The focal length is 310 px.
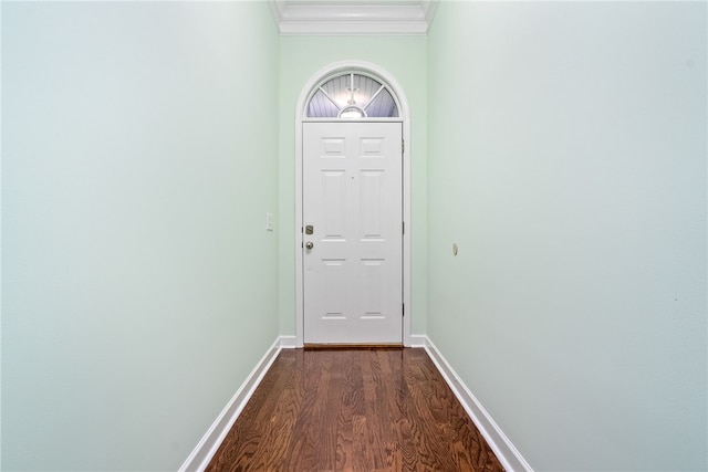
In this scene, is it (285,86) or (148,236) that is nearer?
(148,236)

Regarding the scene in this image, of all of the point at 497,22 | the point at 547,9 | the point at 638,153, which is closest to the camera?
the point at 638,153

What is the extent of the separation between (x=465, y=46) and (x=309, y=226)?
1.69 m

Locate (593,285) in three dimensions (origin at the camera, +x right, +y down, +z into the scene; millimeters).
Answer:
(668, 139, 852)

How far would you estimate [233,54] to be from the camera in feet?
5.48

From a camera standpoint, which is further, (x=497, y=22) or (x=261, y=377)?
(x=261, y=377)

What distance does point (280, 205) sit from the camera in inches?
103

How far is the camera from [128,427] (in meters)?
0.88

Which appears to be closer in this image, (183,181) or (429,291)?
(183,181)

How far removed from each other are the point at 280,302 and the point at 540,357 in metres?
2.01

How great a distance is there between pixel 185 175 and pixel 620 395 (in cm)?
153

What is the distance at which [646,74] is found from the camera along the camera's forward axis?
2.30 feet

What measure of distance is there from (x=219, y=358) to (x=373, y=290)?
4.80ft

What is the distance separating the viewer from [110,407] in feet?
2.69

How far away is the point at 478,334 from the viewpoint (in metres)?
1.60

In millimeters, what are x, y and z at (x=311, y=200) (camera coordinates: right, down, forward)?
(-368, -306, 2637)

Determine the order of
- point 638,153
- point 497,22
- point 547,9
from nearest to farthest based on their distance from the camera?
point 638,153 < point 547,9 < point 497,22

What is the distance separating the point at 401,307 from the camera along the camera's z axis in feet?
8.73

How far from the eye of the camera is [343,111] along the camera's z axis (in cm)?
270

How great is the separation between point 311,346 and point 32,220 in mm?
2232

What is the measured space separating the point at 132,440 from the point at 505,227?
4.98ft

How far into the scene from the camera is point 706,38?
59 centimetres

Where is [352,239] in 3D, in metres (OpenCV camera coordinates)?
(-0.01, 0.03, 2.65)
